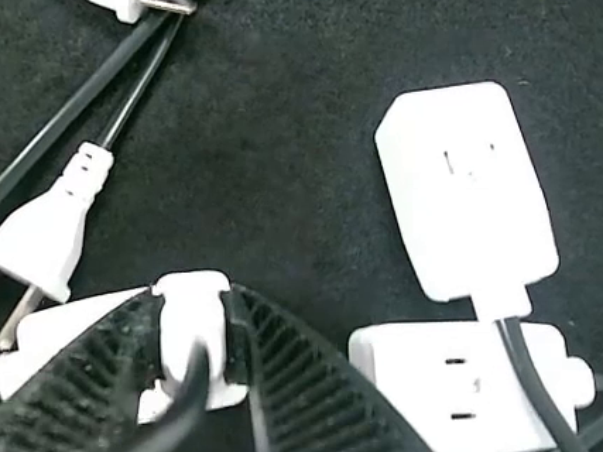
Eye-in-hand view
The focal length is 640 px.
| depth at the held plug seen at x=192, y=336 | 12 cm. |
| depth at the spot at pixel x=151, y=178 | 16 cm. |
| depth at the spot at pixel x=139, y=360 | 11 cm. |
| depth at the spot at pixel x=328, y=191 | 17 cm. |
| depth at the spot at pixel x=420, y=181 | 15 cm. |
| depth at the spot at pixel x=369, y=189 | 17 cm. |
